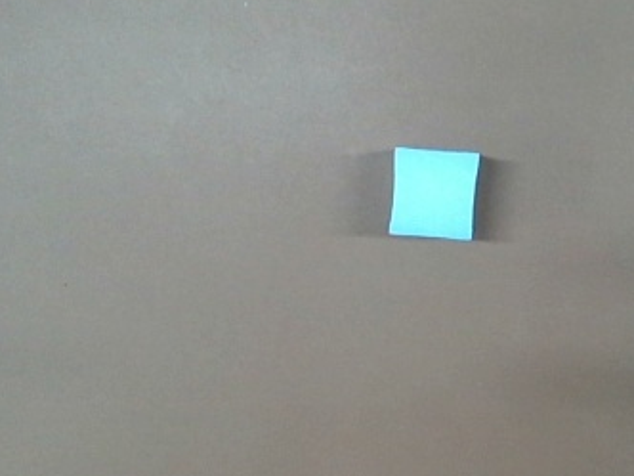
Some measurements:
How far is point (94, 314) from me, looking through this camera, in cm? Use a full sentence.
Looking through the camera, point (94, 314) is about 64.0 cm away.

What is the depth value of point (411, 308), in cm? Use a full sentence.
The z-distance from the camera to point (411, 308) is 58.8 cm.

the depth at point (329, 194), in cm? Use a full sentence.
Point (329, 194) is at a depth of 59.3 cm.

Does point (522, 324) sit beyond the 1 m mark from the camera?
No

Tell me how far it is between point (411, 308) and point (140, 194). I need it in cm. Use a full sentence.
The distance of point (411, 308) from point (140, 194) is about 23.5 cm.

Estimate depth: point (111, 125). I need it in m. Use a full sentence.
Point (111, 125) sits 0.620 m from the camera.

